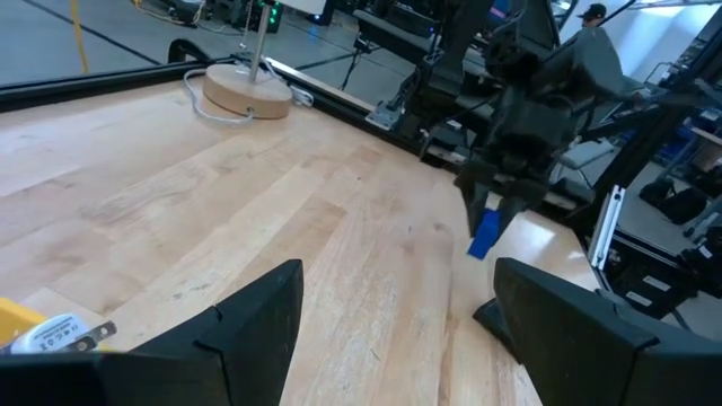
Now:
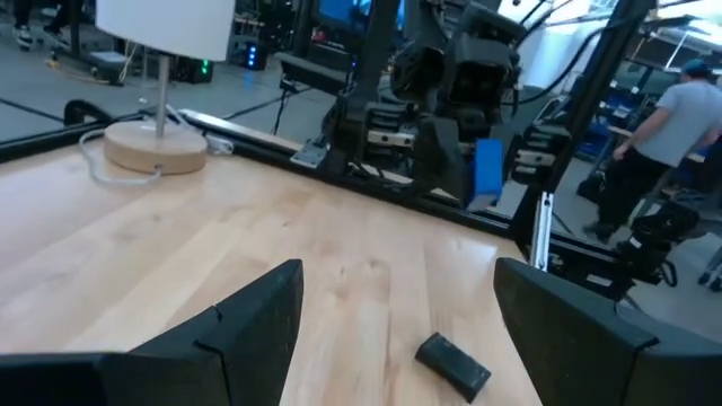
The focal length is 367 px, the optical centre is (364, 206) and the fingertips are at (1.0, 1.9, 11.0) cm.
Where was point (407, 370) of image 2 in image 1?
[465, 326]
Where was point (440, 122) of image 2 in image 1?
[530, 106]
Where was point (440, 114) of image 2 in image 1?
[533, 100]
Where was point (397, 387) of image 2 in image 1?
[455, 339]
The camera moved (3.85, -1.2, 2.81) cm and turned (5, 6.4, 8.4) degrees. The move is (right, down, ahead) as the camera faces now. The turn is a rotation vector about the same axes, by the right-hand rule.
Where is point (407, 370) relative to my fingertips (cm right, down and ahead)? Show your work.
Match in image 1: (465, 326)
Lens distortion: small
Without the rotation = (465, 326) rotated by (-5, -6.4, -8.4) degrees = (443, 345)
Disparity in x = 443 − 407 = 36 px
Pixels from centre = 443 − 364 = 79 px
Depth = (focal length × move right − pixels from centre × move ahead) / disparity = (367 × 3.85 − 79 × 2.81) / 36 = (1412.95 − 221.99) / 36 = 1190.96 / 36 = 33.1 cm
Right of the camera ≈ 4.0 cm
Down from the camera ≈ 14.9 cm
From the fingertips = (right, down, depth) − fingertips = (4.0, 14.9, 33.1) − (1.0, 1.9, 11.0) = (3.0, 13.0, 22.1) cm
Is that point where the fingertips would close? no
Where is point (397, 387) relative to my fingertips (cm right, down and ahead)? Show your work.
Match in image 1: (455, 339)
Lens distortion: small
Without the rotation = (455, 339) rotated by (-5, -6.4, -8.4) degrees = (436, 361)
Disparity in x = 436 − 397 = 39 px
Pixels from centre = 436 − 364 = 72 px
Depth = (focal length × move right − pixels from centre × move ahead) / disparity = (367 × 3.85 − 72 × 2.81) / 39 = (1412.95 − 202.32) / 39 = 1210.63 / 39 = 31.0 cm
Right of the camera ≈ 2.9 cm
Down from the camera ≈ 15.4 cm
From the fingertips = (right, down, depth) − fingertips = (2.9, 15.4, 31.0) − (1.0, 1.9, 11.0) = (1.9, 13.5, 20.0) cm
Is that point where the fingertips would close? no
